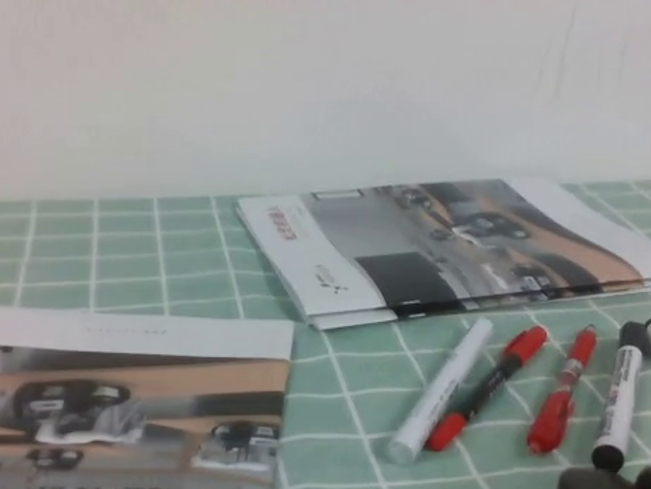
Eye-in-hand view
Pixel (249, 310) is zero millimetres above the tabletop.
